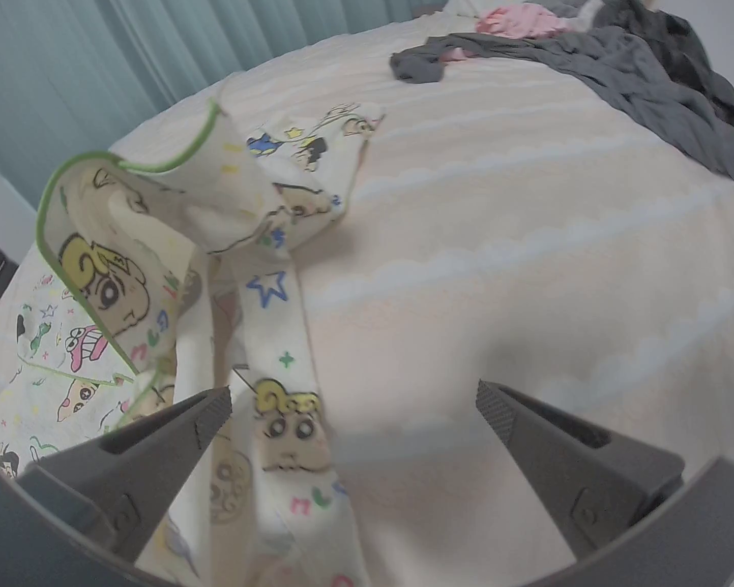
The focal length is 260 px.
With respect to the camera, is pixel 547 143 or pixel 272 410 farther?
pixel 547 143

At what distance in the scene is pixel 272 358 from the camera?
0.126 meters

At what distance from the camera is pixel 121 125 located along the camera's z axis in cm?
90.9

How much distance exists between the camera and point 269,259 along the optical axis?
144mm

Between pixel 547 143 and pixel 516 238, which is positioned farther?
pixel 547 143

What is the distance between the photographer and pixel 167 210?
0.081 m

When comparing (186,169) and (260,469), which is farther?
(260,469)

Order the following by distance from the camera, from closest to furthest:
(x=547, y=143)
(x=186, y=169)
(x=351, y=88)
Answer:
(x=186, y=169)
(x=547, y=143)
(x=351, y=88)

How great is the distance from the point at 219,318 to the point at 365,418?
99 mm

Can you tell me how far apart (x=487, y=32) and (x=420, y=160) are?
15.23 inches

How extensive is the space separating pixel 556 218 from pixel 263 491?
20.3 centimetres

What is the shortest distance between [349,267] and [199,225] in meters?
0.080

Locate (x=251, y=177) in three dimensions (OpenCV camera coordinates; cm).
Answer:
(-4.5, -4.5, 9.1)

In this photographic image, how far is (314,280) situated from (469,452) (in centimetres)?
11.2

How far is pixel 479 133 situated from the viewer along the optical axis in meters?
0.186

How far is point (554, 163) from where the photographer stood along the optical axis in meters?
0.153

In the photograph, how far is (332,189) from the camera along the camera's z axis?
18.1 centimetres

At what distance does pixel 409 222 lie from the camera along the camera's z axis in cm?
15.2

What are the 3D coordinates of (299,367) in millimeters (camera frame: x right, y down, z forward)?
(-31, 36, 122)

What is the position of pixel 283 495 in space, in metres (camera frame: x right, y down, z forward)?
(-0.033, 0.085, 0.093)

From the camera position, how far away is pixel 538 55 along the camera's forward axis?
264mm

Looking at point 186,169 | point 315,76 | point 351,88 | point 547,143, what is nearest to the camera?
point 186,169

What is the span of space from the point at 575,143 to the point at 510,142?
58 mm
